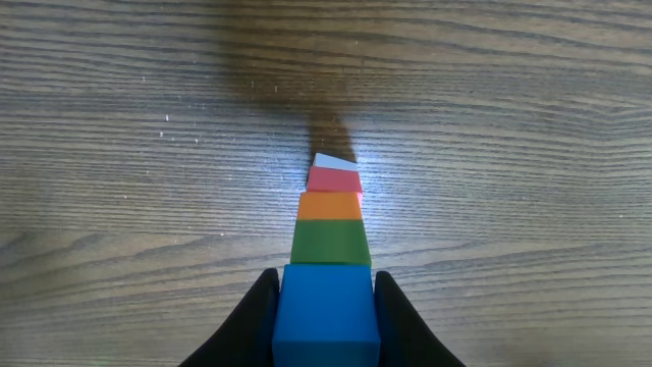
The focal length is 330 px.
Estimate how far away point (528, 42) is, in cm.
17.4
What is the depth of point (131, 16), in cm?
17.2
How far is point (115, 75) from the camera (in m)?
0.183
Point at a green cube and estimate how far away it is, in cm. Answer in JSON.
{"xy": [329, 243], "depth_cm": 11.2}
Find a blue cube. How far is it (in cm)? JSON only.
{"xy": [327, 335], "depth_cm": 8.0}
